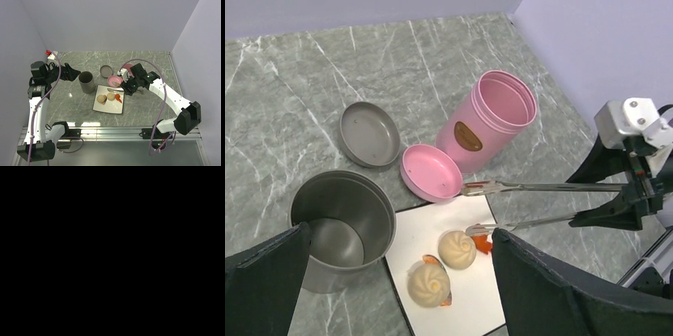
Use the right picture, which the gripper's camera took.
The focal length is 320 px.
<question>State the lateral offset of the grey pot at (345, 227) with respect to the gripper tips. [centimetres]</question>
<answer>9.4 to the left</answer>
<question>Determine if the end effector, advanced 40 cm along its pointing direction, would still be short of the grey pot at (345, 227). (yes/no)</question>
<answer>No</answer>
